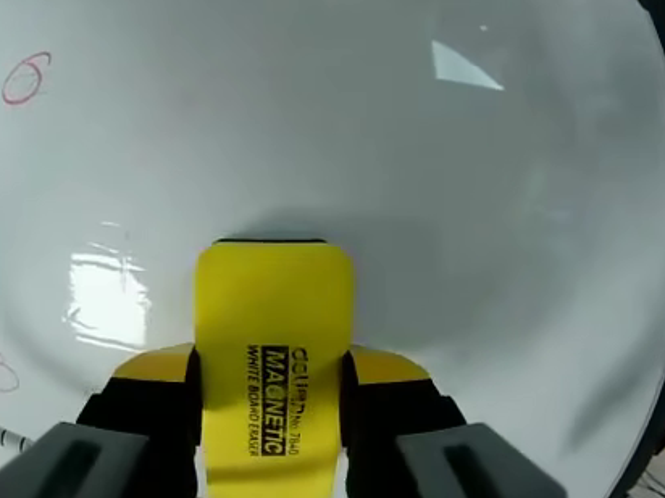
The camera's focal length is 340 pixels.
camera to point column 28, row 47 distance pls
approx. 9.8 cm
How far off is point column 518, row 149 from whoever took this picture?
approx. 13.9 cm
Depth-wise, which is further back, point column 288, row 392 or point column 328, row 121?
point column 328, row 121
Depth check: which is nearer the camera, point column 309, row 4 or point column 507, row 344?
point column 309, row 4
